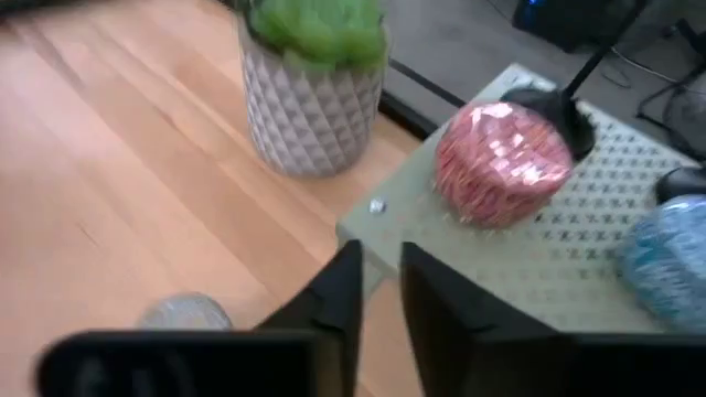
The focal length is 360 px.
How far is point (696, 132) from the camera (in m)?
1.710
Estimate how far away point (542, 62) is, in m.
2.201
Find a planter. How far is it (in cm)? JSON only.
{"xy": [312, 108], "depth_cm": 29.1}
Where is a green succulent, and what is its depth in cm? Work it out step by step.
Location: (324, 33)
Edges: (256, 35), (384, 35)
Apparent size = 384 - 256 = 128 px
Real size ≈ 9.3 cm
Distance = focal length * real size / apparent size = 360 * 9.3 / 128 = 26.2 cm
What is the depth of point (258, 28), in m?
0.254
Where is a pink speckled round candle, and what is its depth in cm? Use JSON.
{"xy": [503, 156], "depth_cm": 16.9}
